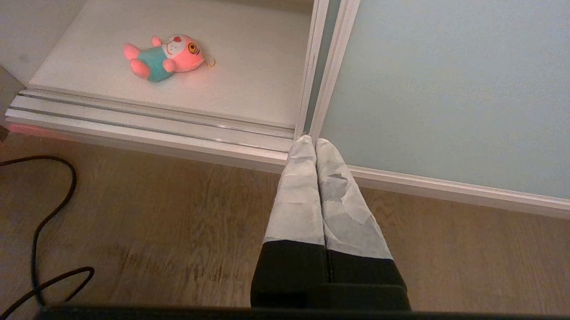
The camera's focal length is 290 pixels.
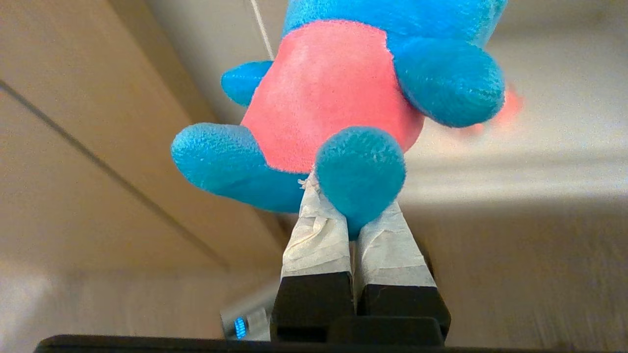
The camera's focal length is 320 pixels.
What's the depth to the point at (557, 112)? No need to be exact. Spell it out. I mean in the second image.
Thirty inches
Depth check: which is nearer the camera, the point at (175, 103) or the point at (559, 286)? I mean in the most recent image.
The point at (175, 103)
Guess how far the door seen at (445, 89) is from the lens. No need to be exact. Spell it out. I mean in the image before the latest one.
Seventeen inches
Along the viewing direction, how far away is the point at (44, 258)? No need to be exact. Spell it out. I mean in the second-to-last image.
Twenty-five inches
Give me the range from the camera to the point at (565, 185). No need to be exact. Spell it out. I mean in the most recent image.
Twenty-seven inches
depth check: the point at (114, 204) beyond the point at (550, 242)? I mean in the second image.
No
